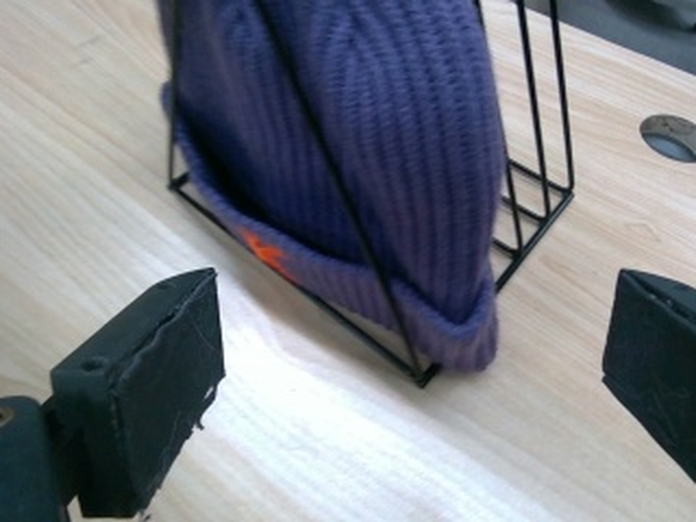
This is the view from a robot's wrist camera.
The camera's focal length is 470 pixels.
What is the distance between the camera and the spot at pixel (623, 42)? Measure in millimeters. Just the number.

1343

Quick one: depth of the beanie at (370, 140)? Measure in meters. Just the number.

0.144

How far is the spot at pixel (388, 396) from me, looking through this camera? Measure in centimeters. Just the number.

21.9

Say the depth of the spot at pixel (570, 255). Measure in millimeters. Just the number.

261

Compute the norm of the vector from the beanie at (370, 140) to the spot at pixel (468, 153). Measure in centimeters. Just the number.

3.0

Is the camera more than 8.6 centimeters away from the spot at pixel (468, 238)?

yes

